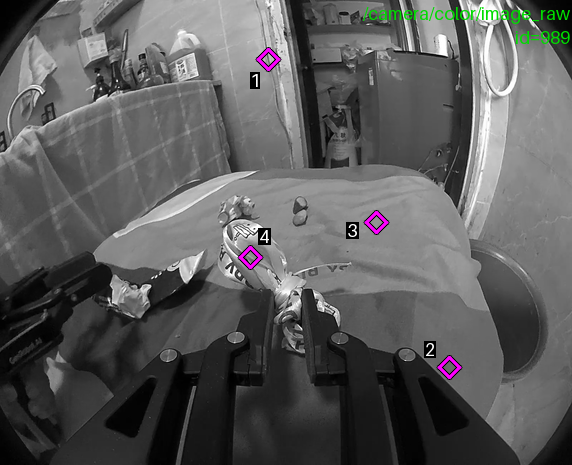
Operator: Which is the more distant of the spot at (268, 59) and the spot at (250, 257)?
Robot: the spot at (268, 59)
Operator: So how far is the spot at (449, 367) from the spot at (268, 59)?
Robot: 79.8 cm
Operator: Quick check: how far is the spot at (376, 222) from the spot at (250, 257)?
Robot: 14.2 cm
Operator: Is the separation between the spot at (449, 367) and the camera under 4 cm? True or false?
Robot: false
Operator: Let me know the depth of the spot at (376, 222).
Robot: 21.2 cm
